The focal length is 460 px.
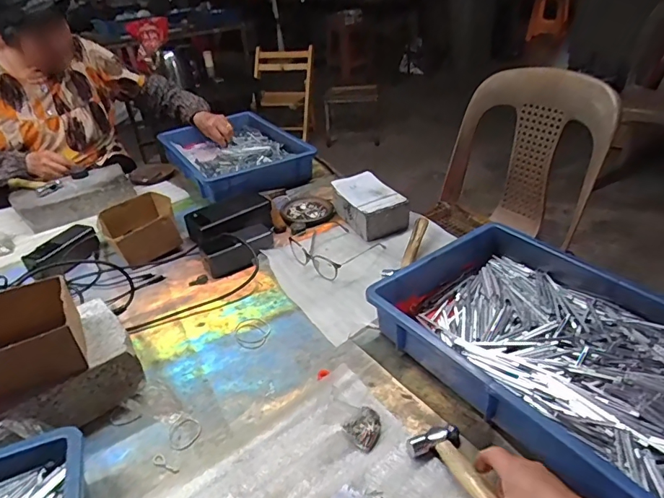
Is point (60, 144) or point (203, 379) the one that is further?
point (60, 144)

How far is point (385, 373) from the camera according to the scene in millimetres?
605

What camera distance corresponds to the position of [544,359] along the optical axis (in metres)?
0.556

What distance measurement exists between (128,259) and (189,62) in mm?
1376

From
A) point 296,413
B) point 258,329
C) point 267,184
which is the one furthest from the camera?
point 267,184

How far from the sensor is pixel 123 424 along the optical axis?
559 mm

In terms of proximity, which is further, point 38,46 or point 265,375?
point 38,46

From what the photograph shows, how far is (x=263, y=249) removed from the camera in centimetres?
82.0

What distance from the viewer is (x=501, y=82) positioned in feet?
3.058

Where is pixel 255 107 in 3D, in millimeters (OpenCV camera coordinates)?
(-386, -719, 2314)

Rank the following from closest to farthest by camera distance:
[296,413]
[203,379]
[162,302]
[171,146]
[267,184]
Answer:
1. [296,413]
2. [203,379]
3. [162,302]
4. [267,184]
5. [171,146]

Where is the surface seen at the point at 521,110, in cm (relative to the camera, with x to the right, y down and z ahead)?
(41.7, -30.6, 100.4)

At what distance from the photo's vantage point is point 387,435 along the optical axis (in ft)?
1.726

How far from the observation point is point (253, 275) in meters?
0.784

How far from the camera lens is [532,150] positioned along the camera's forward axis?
1.040m

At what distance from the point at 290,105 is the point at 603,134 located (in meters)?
1.715

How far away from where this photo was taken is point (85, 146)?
1221mm

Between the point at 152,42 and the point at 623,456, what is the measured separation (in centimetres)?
233.6

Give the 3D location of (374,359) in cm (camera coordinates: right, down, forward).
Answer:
(5.8, 15.2, 62.5)

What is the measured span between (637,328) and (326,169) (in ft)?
2.428

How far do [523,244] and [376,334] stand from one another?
27.0cm

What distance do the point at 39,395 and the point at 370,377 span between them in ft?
1.284

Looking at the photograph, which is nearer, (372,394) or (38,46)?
(372,394)
